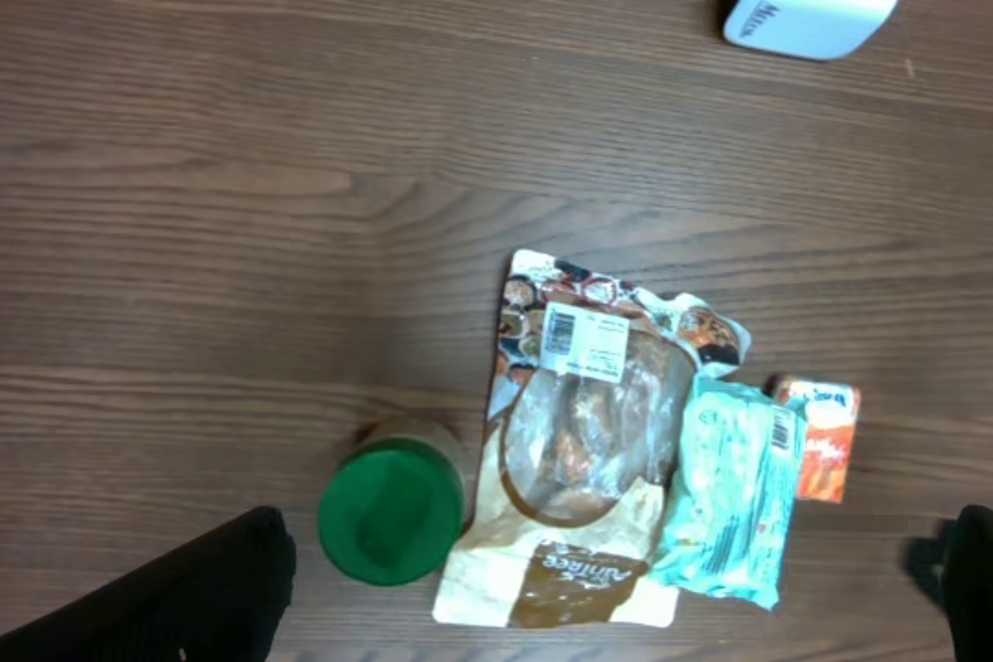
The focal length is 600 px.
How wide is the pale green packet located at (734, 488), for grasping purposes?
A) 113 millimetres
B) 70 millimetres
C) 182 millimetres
B

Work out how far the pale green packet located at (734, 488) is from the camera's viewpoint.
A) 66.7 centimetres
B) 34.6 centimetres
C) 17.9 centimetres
B

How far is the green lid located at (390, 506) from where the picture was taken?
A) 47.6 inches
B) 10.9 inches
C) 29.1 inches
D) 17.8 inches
B

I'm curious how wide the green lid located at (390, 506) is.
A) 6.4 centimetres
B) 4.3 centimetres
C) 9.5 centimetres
A

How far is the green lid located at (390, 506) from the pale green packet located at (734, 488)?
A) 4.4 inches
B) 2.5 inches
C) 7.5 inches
C

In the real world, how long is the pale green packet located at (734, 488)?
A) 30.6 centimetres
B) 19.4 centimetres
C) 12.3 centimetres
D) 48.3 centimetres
C

